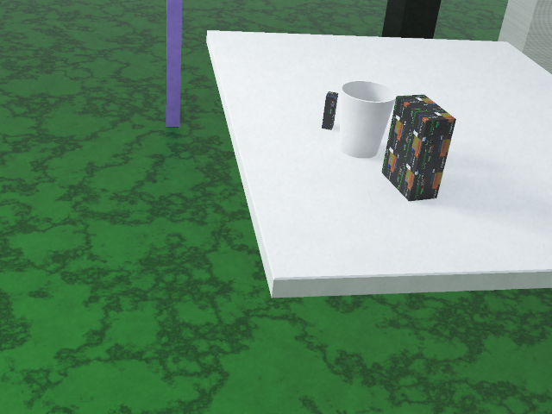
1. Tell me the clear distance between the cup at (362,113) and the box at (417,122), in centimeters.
3.5
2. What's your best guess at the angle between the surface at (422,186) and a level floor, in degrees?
90
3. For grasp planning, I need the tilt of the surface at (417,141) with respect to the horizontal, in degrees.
90
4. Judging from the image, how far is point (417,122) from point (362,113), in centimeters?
11.6
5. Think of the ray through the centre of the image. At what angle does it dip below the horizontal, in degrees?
31
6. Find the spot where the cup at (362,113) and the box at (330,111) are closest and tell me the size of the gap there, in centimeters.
3.7
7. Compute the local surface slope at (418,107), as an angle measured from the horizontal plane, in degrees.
1
